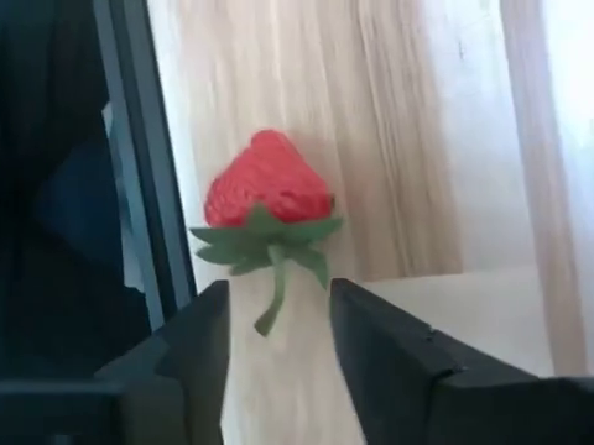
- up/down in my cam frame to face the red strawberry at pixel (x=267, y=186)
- up
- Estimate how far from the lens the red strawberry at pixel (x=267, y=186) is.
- 3.4 inches
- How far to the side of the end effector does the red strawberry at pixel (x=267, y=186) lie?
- 0.2 inches left
